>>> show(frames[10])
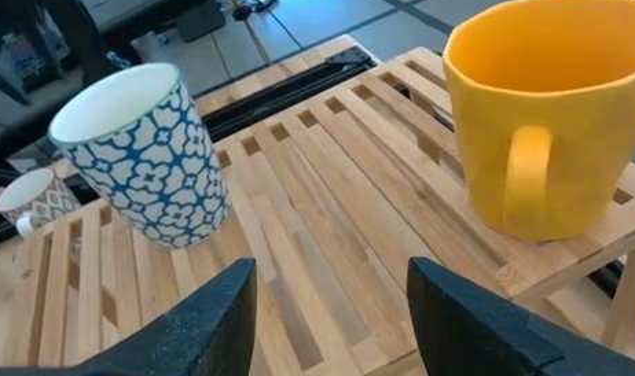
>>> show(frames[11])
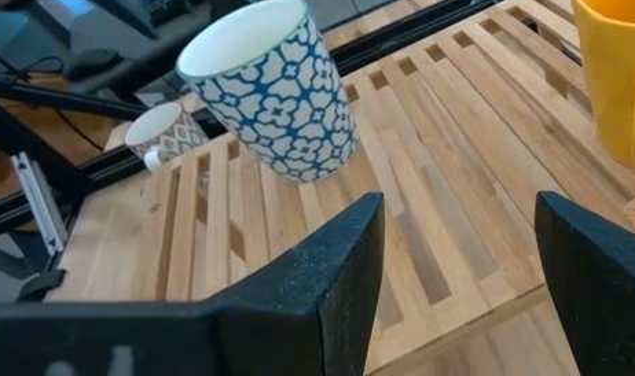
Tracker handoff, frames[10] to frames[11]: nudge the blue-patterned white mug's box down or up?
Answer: up
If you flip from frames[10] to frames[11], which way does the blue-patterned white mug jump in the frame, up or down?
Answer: up
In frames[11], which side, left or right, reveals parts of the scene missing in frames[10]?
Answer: left
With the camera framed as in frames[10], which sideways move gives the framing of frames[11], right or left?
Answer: left
